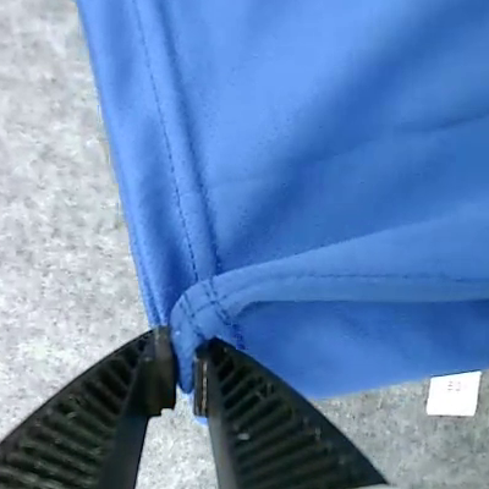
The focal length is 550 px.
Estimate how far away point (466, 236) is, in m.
0.139
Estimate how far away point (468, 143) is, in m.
0.138
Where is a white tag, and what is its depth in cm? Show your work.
Position in the image: (454, 394)
Edge pixels: (428, 391), (478, 394)
Apparent size = √((478 - 428)² + (394 - 391)²) = 50 px
Actual size ≈ 1.4 cm
Distance = focal length · actual size / apparent size = 550 · 1.4 / 50 = 15.4 cm
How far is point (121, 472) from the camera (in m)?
0.096
